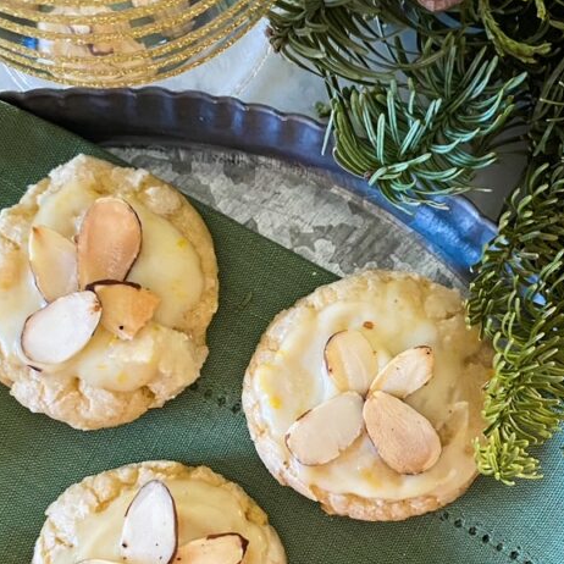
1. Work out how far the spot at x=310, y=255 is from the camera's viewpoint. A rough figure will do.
Close to 34 cm.
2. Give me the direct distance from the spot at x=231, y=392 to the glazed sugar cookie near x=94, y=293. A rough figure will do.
Looks like 4 cm.
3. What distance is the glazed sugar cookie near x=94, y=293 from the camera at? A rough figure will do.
It's 32 cm away.
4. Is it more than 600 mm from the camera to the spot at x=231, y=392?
no
